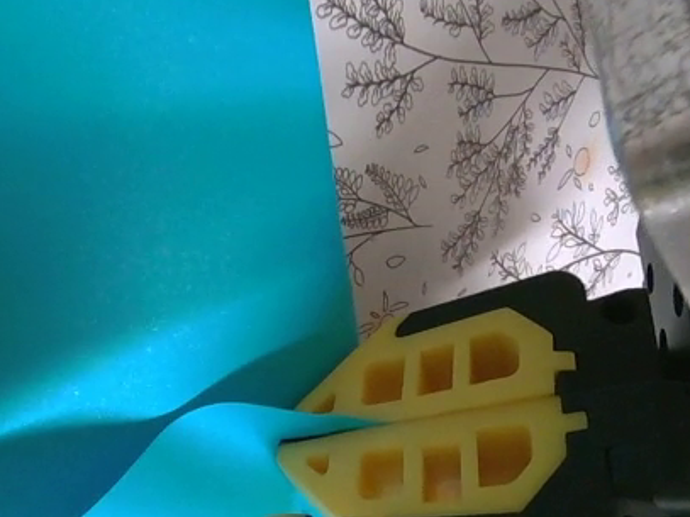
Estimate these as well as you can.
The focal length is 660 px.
Report the depth value at the surface at column 648, row 160. [cm] Reply in plain English.
The camera sees the surface at column 648, row 160 at a depth of 5.9 cm.
Please report the distance between the lens and the surface at column 651, row 270. [cm] Reply in plain English.
In camera coordinates, the surface at column 651, row 270 has a depth of 13.5 cm.
Between the surface at column 589, row 438 and the surface at column 372, row 436, how much farther out is the latter? [cm] Reply in plain English.
The front-to-back separation from the surface at column 589, row 438 back to the surface at column 372, row 436 is 2.4 cm.
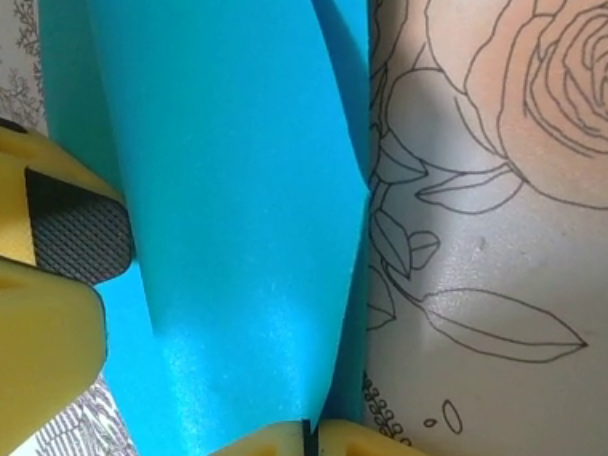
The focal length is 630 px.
Report the depth value at the surface at column 90, row 18. [cm] Reply in plain English.
The camera sees the surface at column 90, row 18 at a depth of 11.8 cm.
Please report the distance between the lens and the surface at column 412, row 76. [cm] Reply in plain English.
In camera coordinates, the surface at column 412, row 76 has a depth of 7.6 cm.
